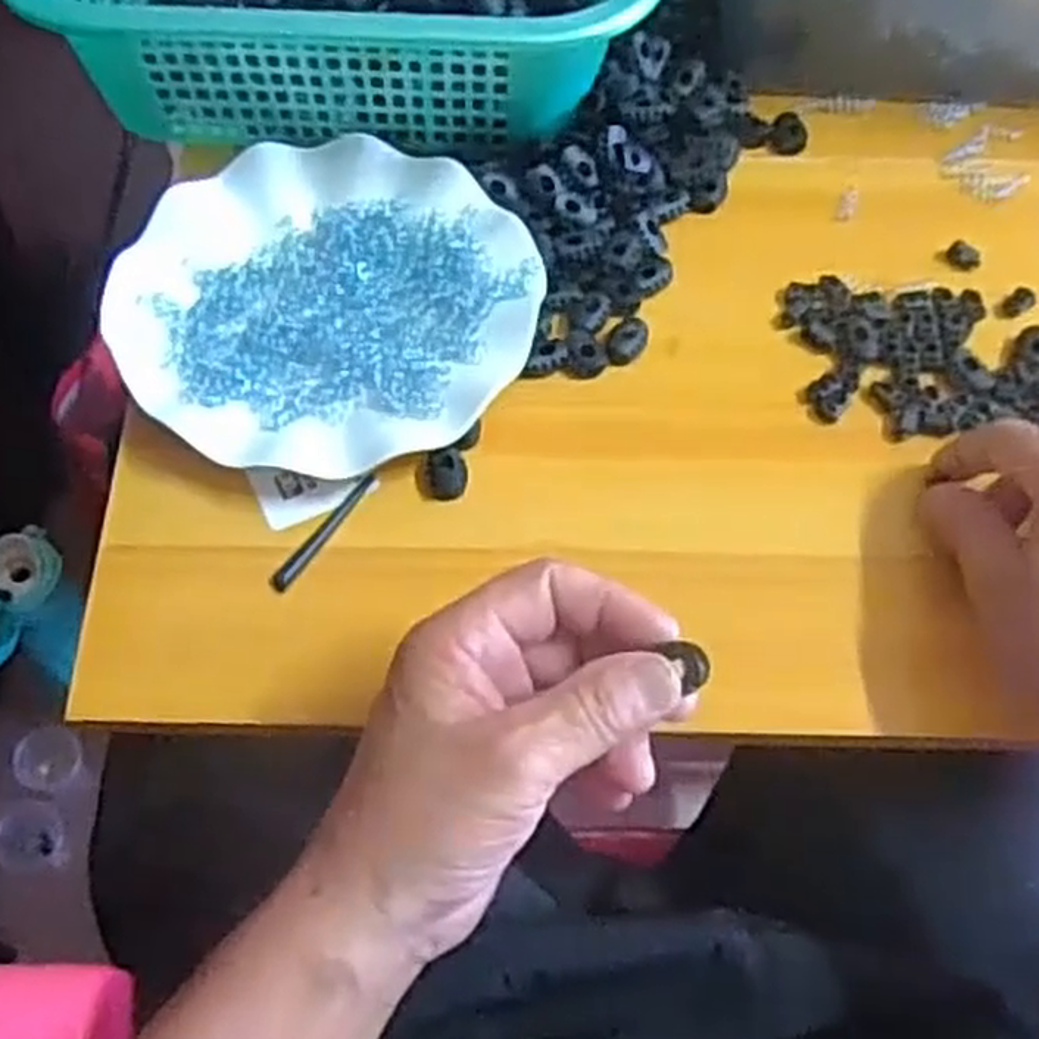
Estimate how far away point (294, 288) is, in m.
0.509
